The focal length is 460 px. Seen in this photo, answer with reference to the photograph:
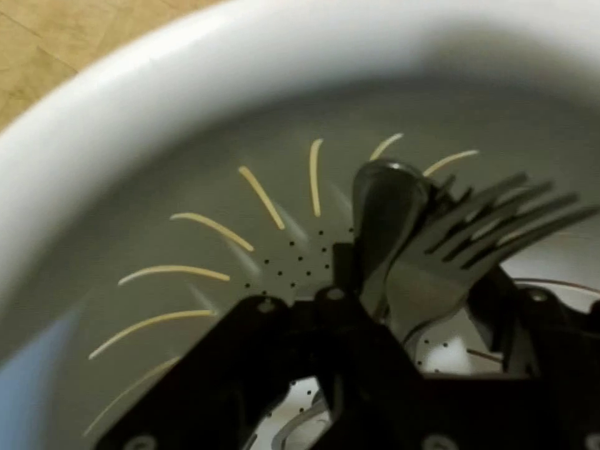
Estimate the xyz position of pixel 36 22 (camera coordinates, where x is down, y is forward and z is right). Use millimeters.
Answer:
(-98, 229, -127)

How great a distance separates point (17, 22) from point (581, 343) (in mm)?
267

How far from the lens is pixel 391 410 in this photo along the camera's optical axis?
0.247 feet

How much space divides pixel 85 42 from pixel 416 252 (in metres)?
0.196

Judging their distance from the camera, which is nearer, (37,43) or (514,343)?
(514,343)

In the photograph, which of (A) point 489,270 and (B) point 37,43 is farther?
(B) point 37,43

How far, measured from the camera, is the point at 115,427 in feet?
0.271

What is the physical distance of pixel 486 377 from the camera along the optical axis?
0.097 metres

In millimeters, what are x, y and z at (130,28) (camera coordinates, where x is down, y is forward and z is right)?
(-98, 233, -84)

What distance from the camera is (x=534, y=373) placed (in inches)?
3.61

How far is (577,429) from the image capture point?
70mm

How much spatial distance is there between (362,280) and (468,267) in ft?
0.109

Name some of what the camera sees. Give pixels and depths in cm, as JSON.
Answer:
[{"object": "fork", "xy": [435, 271], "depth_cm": 14.2}]

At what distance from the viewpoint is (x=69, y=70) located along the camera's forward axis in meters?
0.233

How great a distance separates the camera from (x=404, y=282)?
0.145m

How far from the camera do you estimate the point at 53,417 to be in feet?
0.468

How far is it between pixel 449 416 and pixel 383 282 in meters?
0.073
